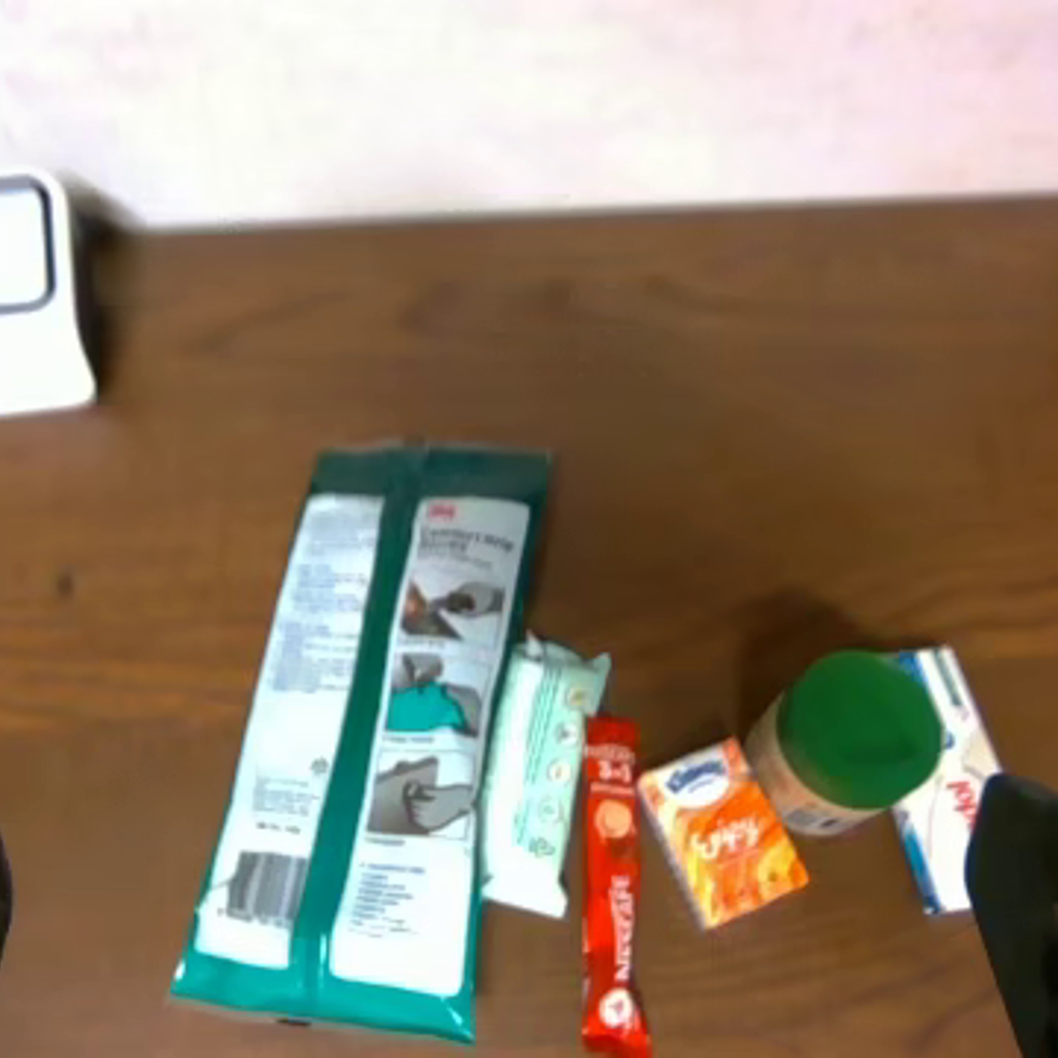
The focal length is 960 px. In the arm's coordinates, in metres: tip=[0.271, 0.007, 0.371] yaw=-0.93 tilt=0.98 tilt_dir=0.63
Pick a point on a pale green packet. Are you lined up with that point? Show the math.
Pale green packet: pixel (556, 680)
Spot straight below the gripper: (461, 1054)
Offset right in the picture ≈ 0.047 m
Offset up in the picture ≈ 0.165 m
Picture right, in the arm's axes = (cos(yaw), sin(yaw)) = (cos(-0.93), sin(-0.93)) = (0.598, -0.802)
Picture up, in the arm's axes = (-sin(yaw), cos(yaw)) = (0.802, 0.598)
Move = offset right × picture right + offset up × picture up = 0.047 × (0.598, -0.802) + 0.165 × (0.802, 0.598) = (0.160, 0.061) m
New position = tip + move = (0.271, 0.007) + (0.160, 0.061) = (0.431, 0.068) m
Length of the move = √(0.160² + 0.061²) = 0.171 m
Lined up (within 0.02 m)? 0.171 ≥ 0.02, so no
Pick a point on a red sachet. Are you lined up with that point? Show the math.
Red sachet: pixel (609, 968)
Spot straight below the gripper: (461, 1054)
Offset right in the picture ≈ 0.066 m
Offset up in the picture ≈ 0.033 m
Picture right, in the arm's axes = (cos(yaw), sin(yaw)) = (cos(-0.93), sin(-0.93)) = (0.598, -0.802)
Picture up, in the arm's axes = (-sin(yaw), cos(yaw)) = (0.802, 0.598)
Move = offset right × picture right + offset up × picture up = 0.066 × (0.598, -0.802) + 0.033 × (0.802, 0.598) = (0.066, -0.033) m
New position = tip + move = (0.271, 0.007) + (0.066, -0.033) = (0.337, -0.026) m
Length of the move = √(0.066² + (-0.033)²) = 0.074 m
Lined up (within 0.02 m)? 0.074 ≥ 0.02, so no
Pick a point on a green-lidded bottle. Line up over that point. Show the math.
Green-lidded bottle: pixel (844, 739)
Spot straight below the gripper: (461, 1054)
Offset right in the picture ≈ 0.163 m
Offset up in the picture ≈ 0.115 m
Picture right, in the arm's axes = (cos(yaw), sin(yaw)) = (cos(-0.93), sin(-0.93)) = (0.598, -0.802)
Picture up, in the arm's axes = (-sin(yaw), cos(yaw)) = (0.802, 0.598)
Move = offset right × picture right + offset up × picture up = 0.163 × (0.598, -0.802) + 0.115 × (0.802, 0.598) = (0.190, -0.062) m
New position = tip + move = (0.271, 0.007) + (0.190, -0.062) = (0.461, -0.055) m
Length of the move = √(0.190² + (-0.062)²) = 0.200 m
Lined up before the move (within 0.02 m)? 0.200 ≥ 0.02, so no
